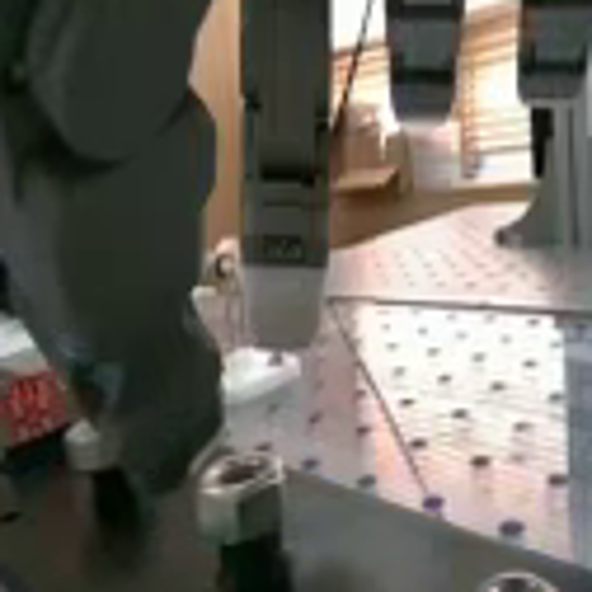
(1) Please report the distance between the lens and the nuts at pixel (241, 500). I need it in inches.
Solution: That's 5.4 inches.
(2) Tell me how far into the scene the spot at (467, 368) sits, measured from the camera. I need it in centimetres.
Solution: Close to 26.0 centimetres.
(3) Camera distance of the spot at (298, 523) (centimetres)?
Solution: 16.1 centimetres or so.
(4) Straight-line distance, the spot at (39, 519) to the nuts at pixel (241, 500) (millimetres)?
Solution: Somewhere around 83 millimetres.
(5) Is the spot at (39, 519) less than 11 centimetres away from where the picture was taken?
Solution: No
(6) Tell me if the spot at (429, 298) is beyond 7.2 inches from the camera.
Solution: Yes
